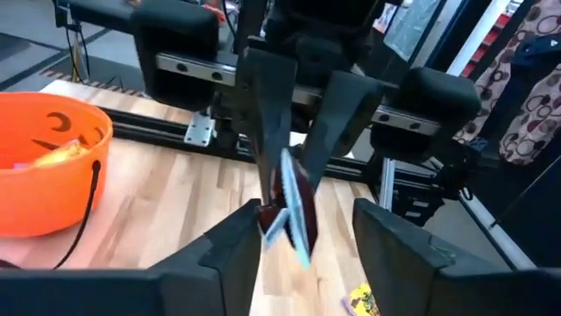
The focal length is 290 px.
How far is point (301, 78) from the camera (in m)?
0.162
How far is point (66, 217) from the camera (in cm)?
36.9
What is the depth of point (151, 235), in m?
0.426
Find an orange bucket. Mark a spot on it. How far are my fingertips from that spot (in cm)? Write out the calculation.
Where the fingertips would meet: at (309, 210), depth: about 11.0 cm
Orange bucket: at (47, 119), depth: about 41.8 cm
Ahead = object depth - fingertip depth = 41.8 - 11.0 = 30.8 cm
Right of the fingertips: about -36.0 cm
Down from the fingertips: about -8.0 cm
Straight-line distance = sqrt(ahead^2 + right^2 + down^2) = sqrt(30.8^2 + (-36.0)^2 + (-8.0)^2) = 48.0 cm
